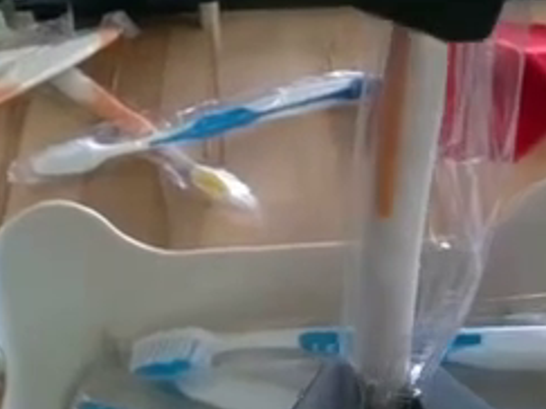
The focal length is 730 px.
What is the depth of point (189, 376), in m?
0.245
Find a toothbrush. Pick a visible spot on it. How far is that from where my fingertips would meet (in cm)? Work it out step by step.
Where the fingertips would meet: pixel (388, 387), depth ≈ 10.9 cm
Toothbrush: pixel (320, 93), depth ≈ 37.9 cm
Forward = object depth - fingertip depth = 37.9 - 10.9 = 27.0 cm
Right of the fingertips ≈ -0.9 cm
Down from the fingertips ≈ -10.7 cm
Total distance = sqrt(forward^2 + right^2 + down^2) = sqrt(27.0^2 + (-0.9)^2 + (-10.7)^2) = 29.1 cm
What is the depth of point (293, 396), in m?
0.229
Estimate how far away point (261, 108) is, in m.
0.369
